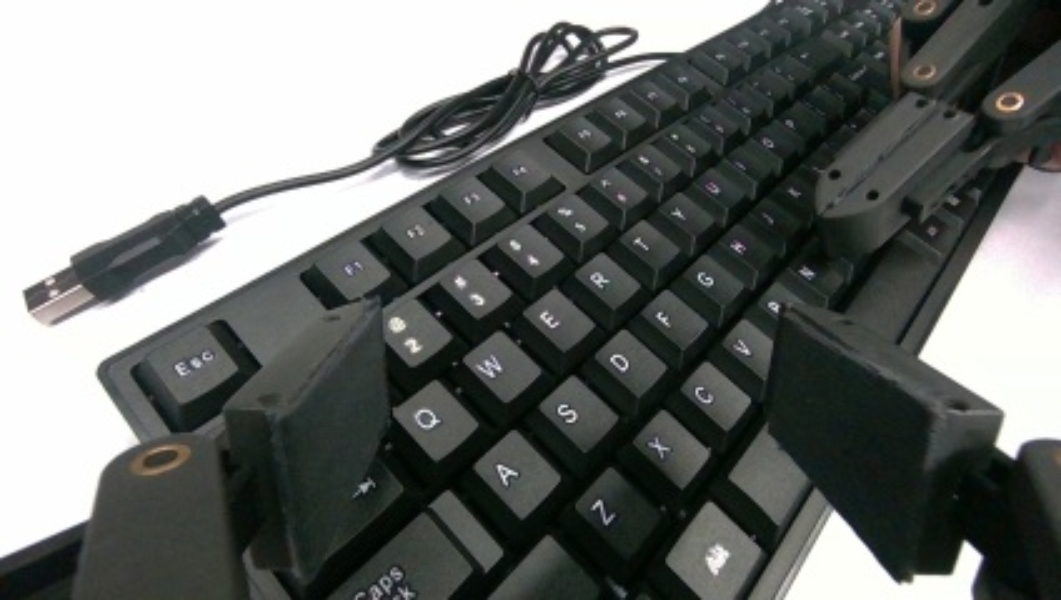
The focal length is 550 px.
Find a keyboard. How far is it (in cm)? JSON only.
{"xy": [584, 273], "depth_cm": 14.0}
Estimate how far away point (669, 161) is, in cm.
17.2
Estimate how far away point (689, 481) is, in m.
0.114
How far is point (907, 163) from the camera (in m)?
0.137
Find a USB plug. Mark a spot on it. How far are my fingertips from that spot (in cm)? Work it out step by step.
Where the fingertips would meet: at (576, 335), depth ≈ 11.4 cm
USB plug: at (116, 263), depth ≈ 13.2 cm
Forward = object depth − fingertip depth = 13.2 − 11.4 = 1.8 cm
Right of the fingertips ≈ -11.1 cm
Down from the fingertips ≈ -1.6 cm
Total distance = √(forward² + right² + down²) = √(1.8² + (-11.1)² + (-1.6)²) = 11.4 cm
